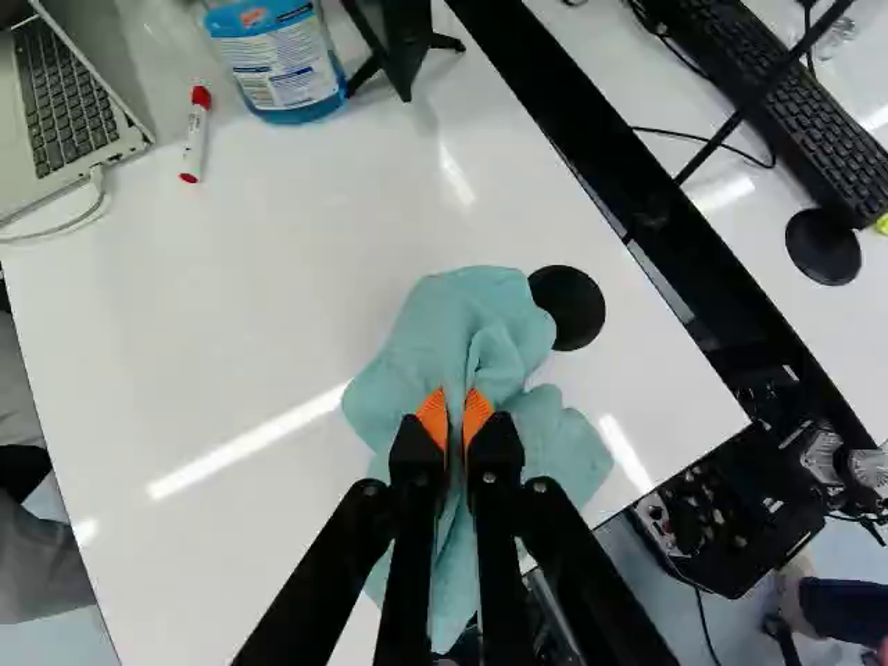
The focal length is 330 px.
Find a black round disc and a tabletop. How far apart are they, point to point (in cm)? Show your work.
Black round disc: at (568, 307), depth ≈ 33.3 cm
Tabletop: at (278, 335), depth ≈ 32.5 cm
Gap across the image ≈ 28.8 cm
Depth gap = 33.3 - 32.5 = 0.8 cm
Distance = sqrt(gap across the image^2 + depth gap^2) = sqrt(28.8^2 + 0.8^2) = 28.8 cm
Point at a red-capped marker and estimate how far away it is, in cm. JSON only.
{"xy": [197, 135], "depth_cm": 35.6}
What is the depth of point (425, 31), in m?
0.311
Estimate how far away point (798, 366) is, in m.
0.338
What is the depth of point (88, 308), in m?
0.321
